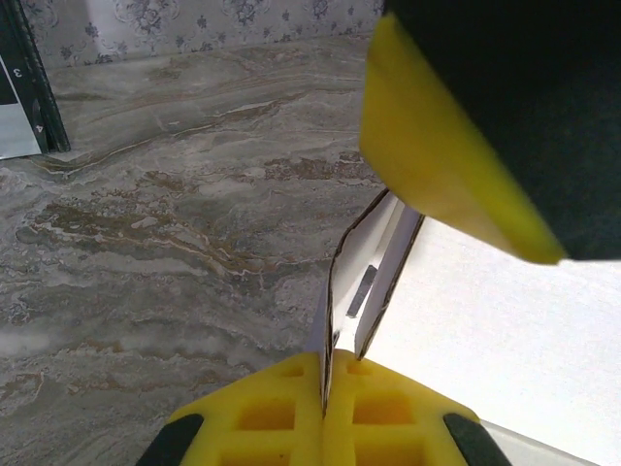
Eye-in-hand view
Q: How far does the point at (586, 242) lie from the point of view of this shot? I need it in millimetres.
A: Roughly 41 millimetres.
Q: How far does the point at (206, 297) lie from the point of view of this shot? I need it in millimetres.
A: Roughly 226 millimetres.
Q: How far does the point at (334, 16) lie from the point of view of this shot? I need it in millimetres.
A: Roughly 537 millimetres.
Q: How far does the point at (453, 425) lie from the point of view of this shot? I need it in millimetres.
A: Roughly 59 millimetres.
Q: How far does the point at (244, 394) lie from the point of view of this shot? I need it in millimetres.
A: Roughly 70 millimetres.
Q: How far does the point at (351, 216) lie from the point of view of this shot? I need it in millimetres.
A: Roughly 296 millimetres.
